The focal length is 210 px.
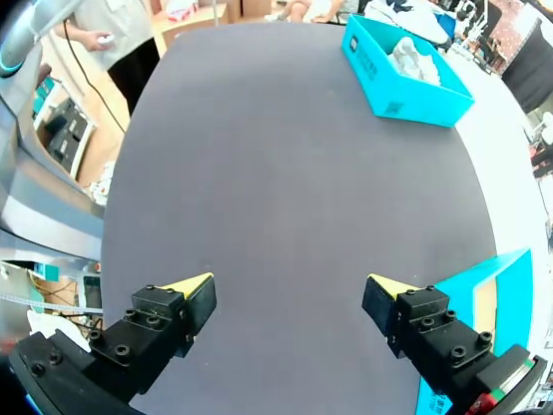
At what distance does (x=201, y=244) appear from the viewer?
344 mm

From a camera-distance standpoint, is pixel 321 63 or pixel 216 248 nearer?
pixel 216 248

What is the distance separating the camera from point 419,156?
408 millimetres

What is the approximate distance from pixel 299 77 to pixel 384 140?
27.7 cm

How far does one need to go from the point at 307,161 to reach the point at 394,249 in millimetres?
239

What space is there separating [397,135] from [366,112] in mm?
95

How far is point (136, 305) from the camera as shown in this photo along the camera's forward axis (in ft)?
0.22

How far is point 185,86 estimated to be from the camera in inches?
18.72

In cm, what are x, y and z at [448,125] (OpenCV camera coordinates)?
(51.3, -24.6, 43.7)

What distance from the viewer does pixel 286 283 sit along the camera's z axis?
1.069 ft

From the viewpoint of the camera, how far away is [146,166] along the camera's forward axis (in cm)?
39.4

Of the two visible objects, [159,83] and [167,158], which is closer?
[167,158]

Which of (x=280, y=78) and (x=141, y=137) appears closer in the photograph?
(x=141, y=137)

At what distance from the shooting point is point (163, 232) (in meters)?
0.35

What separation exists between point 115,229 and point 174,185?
0.560 ft

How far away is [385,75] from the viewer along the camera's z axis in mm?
354

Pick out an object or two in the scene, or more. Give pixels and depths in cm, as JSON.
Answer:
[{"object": "dark counter", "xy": [287, 156], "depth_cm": 40.0}]

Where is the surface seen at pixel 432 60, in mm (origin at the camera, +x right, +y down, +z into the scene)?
(514, -495, 423)
